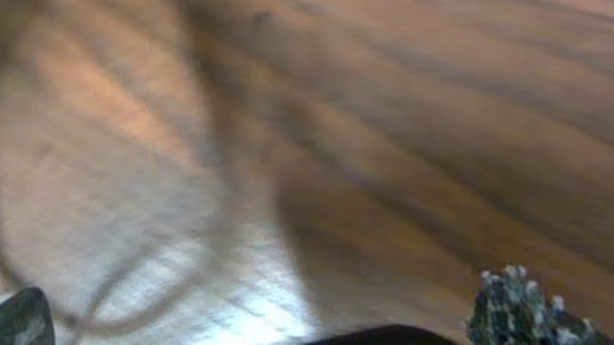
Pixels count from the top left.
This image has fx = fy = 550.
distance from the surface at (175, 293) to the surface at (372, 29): 4 inches
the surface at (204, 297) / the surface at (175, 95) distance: 2 inches
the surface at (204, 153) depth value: 6 inches
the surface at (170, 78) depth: 6 inches
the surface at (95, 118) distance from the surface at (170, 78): 1 inch
